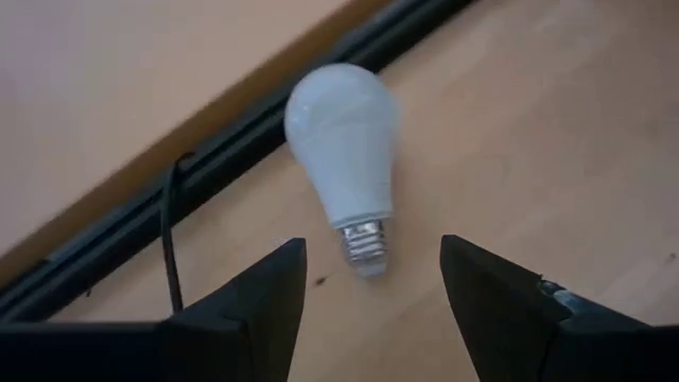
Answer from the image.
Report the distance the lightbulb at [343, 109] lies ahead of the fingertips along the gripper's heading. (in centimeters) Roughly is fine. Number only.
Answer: 7
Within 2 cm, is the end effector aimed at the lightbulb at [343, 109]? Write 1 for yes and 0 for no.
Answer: 0
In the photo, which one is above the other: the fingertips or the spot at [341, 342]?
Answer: the fingertips
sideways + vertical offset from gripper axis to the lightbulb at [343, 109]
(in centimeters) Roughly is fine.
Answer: 1 to the left, 4 up
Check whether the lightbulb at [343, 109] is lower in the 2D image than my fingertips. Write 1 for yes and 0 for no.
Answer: 0
